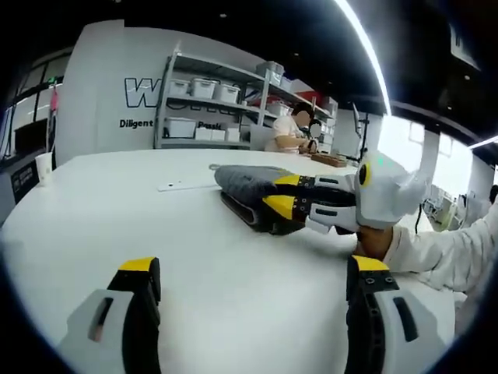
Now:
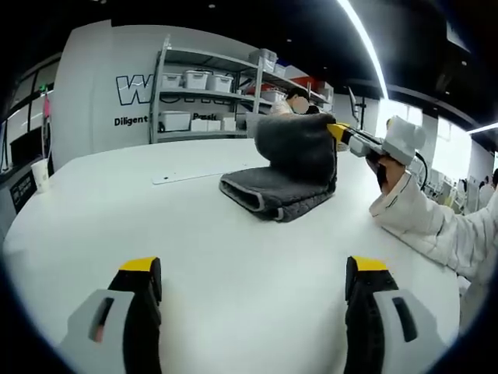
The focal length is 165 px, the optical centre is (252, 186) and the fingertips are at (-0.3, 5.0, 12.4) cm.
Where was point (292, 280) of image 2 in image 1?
[286, 291]
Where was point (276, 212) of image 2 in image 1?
[271, 226]
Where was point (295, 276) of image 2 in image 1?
[288, 287]
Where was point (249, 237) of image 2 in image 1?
[245, 247]
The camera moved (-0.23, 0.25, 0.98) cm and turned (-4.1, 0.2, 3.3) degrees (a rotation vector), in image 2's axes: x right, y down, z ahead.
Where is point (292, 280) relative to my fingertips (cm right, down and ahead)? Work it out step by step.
In image 1: (286, 291)
Lens distortion: too large to triangulate
Estimated depth ≈ 13.3 cm
Right of the camera ≈ 3.8 cm
Down from the camera ≈ 8.8 cm
Offset = (right, down, depth) - fingertips = (3.8, 8.8, 13.3) - (-0.3, 5.0, 12.4) = (4.1, 3.8, 0.9) cm
If I closed now, would that point be between the fingertips? no
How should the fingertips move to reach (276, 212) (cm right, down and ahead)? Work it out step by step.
In image 1: (271, 226)
Lens distortion: small
Without the rotation = (271, 226) rotated by (4.1, -0.2, -3.3) degrees = (272, 213)
Shift in x = 272 - 276 = -4 px, too small to triangulate
Estimated depth ≈ 23.4 cm
Right of the camera ≈ 3.6 cm
Down from the camera ≈ 3.7 cm
Offset = (right, down, depth) - fingertips = (3.6, 3.7, 23.4) - (-0.3, 5.0, 12.4) = (3.9, -1.3, 11.0) cm
If I closed now, would that point be between the fingertips? no
